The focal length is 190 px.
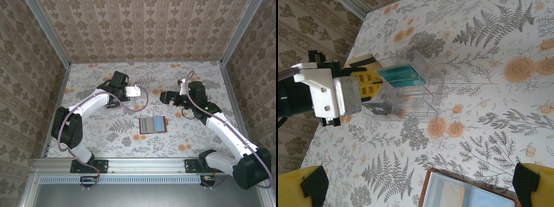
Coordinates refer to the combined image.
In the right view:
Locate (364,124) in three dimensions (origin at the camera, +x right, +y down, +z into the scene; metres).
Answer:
(-0.140, 0.056, 0.514)

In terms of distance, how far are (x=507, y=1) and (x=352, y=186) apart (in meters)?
0.52

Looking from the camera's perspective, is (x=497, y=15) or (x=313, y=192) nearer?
(x=313, y=192)

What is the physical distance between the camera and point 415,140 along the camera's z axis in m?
0.39

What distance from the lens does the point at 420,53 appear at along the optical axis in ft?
1.54

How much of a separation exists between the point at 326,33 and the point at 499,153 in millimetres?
744

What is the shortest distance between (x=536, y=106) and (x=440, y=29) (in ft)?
0.94

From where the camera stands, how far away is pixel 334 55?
0.77 meters

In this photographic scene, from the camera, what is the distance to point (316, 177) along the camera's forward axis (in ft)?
0.28

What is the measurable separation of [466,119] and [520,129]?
87 mm

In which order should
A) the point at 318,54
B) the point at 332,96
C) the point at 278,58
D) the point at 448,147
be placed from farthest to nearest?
the point at 278,58 > the point at 448,147 > the point at 318,54 > the point at 332,96

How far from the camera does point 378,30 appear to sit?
66.1 centimetres

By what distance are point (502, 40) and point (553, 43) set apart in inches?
3.22

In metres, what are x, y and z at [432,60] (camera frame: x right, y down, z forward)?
(0.038, -0.099, 0.436)

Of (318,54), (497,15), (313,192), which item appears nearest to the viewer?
(313,192)

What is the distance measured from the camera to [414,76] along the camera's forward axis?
34.4 centimetres

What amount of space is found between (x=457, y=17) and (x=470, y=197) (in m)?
0.37

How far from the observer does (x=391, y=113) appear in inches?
17.18

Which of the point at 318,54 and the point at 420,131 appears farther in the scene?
the point at 420,131

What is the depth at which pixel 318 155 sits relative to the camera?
606 millimetres

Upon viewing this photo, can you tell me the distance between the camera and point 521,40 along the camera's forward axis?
1.035 ft

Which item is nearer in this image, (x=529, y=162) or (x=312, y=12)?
(x=529, y=162)

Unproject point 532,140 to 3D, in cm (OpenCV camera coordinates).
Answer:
(15.9, 5.1, 25.6)
